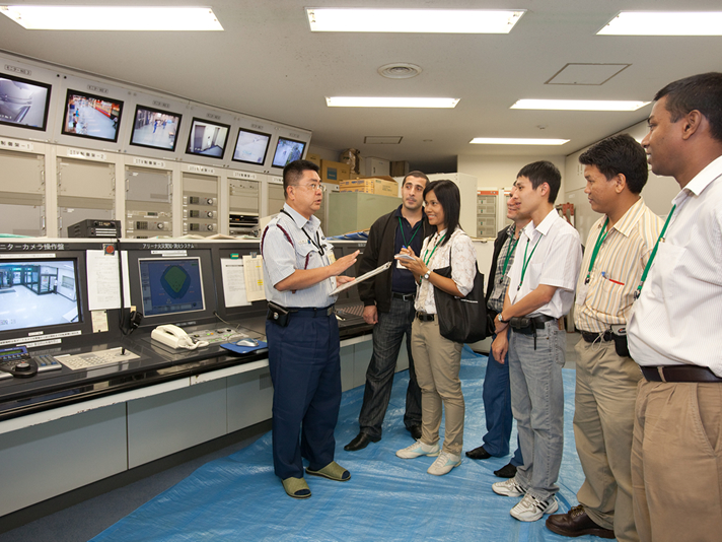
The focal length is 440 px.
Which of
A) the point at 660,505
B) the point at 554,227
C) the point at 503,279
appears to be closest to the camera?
the point at 660,505

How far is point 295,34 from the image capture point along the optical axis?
331cm

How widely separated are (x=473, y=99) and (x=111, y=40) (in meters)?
3.46

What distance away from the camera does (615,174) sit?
161 cm

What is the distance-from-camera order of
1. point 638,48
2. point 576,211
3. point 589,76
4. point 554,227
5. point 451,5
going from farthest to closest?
1. point 576,211
2. point 589,76
3. point 638,48
4. point 451,5
5. point 554,227

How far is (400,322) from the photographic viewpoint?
2.54 m

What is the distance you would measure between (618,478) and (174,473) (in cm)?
203

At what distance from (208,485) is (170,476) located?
0.83 ft

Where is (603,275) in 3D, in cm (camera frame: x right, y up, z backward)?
(89, -2, -160)

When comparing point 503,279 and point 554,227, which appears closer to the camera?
point 554,227

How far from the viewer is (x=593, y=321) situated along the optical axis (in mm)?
1597

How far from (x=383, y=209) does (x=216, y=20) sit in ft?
10.3

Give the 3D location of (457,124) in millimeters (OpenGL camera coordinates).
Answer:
(1272, 1925, -5729)

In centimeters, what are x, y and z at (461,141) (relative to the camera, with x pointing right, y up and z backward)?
(154, 198, -667)

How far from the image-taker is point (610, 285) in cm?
156

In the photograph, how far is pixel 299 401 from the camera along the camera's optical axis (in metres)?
2.04

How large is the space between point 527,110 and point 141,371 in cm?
493

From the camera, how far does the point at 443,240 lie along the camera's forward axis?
7.44 ft

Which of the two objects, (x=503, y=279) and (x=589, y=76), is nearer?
(x=503, y=279)

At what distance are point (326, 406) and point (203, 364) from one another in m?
0.66

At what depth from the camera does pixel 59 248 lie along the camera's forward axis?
6.59 ft

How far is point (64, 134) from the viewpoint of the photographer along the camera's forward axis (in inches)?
161

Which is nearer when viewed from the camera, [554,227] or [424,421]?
[554,227]
